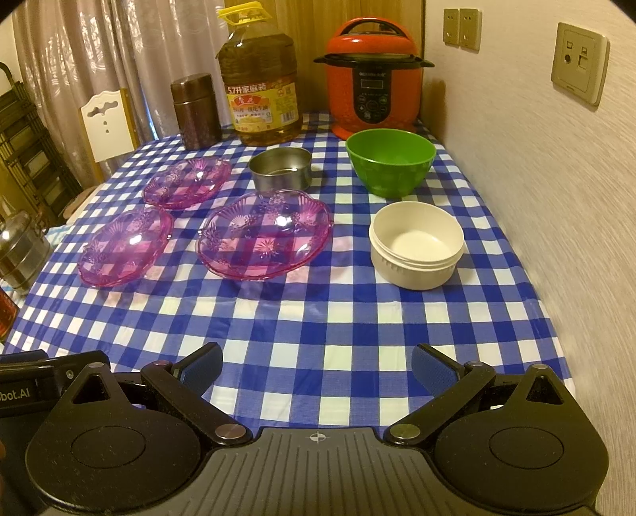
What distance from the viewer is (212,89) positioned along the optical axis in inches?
23.89

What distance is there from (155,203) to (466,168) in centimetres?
61.9

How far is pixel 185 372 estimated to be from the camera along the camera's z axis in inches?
3.61

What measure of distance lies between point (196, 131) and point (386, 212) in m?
0.563

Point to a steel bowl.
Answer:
[282, 167]

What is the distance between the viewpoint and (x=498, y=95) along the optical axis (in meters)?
0.346

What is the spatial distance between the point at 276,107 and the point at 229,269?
410mm

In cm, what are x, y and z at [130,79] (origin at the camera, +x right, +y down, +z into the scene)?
(-109.1, -114.5, 120.0)

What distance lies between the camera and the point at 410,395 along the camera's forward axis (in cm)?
25.5

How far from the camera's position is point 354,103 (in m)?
0.533

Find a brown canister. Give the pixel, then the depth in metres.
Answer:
(195, 111), 0.614 metres

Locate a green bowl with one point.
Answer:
(390,160)

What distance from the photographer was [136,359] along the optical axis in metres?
0.296

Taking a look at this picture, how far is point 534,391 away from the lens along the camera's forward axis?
6.9 centimetres

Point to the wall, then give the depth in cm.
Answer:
(536, 198), 31.1 cm

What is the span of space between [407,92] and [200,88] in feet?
1.580

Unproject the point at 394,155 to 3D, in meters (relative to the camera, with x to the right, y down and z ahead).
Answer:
(0.140, -0.218, 0.500)

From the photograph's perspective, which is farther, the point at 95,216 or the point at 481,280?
the point at 95,216

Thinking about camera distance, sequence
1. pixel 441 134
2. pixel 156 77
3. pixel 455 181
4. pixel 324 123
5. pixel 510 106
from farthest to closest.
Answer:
1. pixel 156 77
2. pixel 324 123
3. pixel 441 134
4. pixel 455 181
5. pixel 510 106

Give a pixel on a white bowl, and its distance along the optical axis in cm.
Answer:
(417, 244), 39.2 cm

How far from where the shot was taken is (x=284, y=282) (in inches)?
14.28

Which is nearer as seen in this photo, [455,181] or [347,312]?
[347,312]

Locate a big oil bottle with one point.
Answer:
(260, 87)
